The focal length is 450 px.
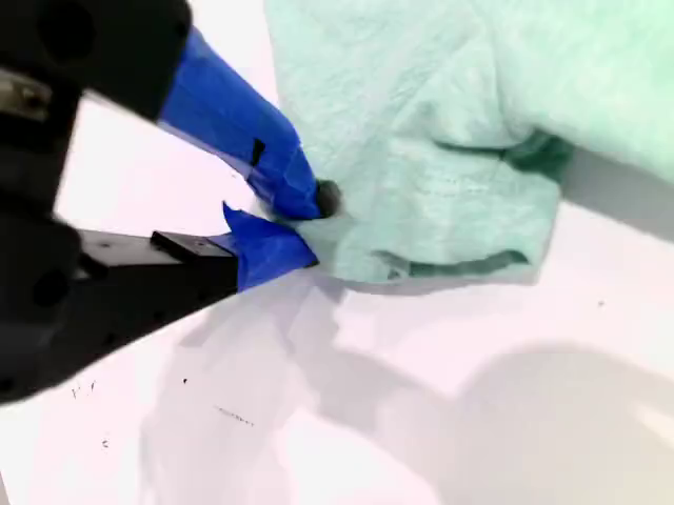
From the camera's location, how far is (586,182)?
8.8 cm

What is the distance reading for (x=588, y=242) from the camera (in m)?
0.086

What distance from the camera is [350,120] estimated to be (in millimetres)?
114
